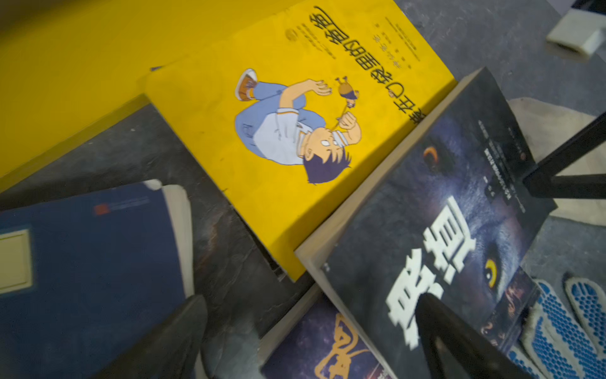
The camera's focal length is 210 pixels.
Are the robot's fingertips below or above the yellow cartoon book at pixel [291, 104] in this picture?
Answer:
Below.
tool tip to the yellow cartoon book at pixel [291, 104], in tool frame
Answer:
0.009 metres left, 0.069 metres up and 0.099 metres forward.
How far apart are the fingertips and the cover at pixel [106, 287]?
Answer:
0.117 metres.
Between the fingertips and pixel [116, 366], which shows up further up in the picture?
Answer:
The fingertips.
